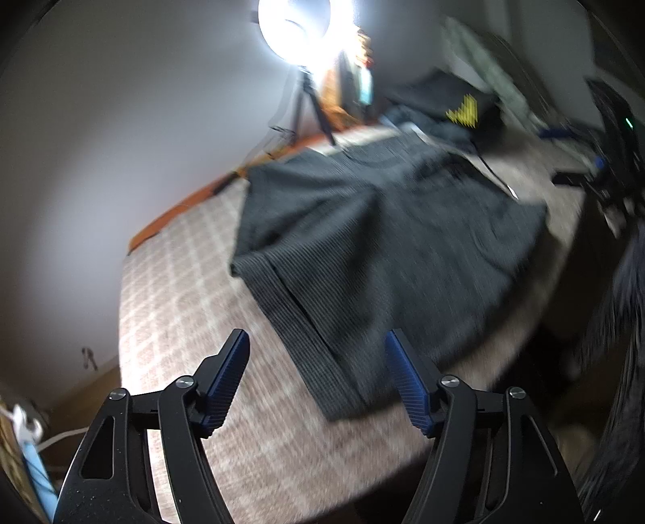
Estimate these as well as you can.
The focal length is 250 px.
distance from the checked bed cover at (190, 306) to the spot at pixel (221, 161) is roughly 15.0 inches
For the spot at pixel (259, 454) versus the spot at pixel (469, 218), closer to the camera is the spot at pixel (259, 454).
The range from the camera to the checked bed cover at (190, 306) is 11.2 inches.
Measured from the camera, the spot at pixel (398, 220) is 10.4 inches away.
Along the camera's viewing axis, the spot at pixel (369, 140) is 17.3 inches out.
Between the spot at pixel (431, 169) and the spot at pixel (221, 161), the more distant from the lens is the spot at pixel (221, 161).
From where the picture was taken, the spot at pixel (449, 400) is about 2.4 inches away.
